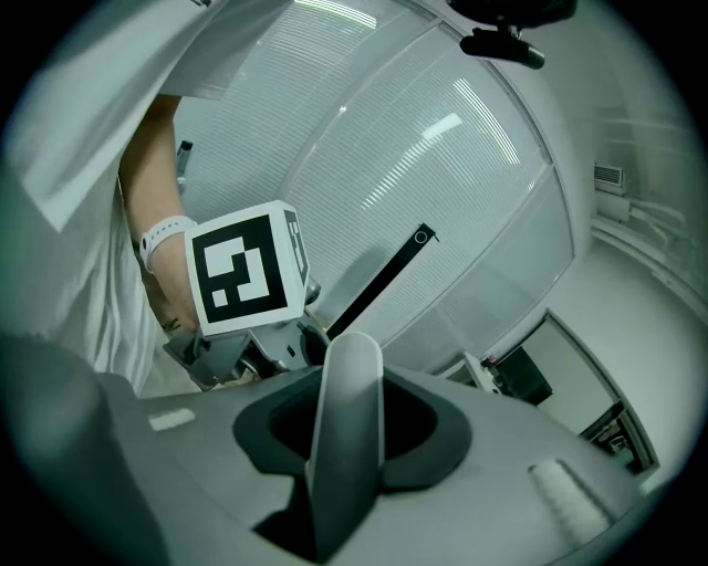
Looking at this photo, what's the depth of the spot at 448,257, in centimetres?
98 cm, roughly.
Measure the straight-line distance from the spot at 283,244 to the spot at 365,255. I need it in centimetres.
Just about 89 cm.
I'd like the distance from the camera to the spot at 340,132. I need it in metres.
Roughly 0.63 m.
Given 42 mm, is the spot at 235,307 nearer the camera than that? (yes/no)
no
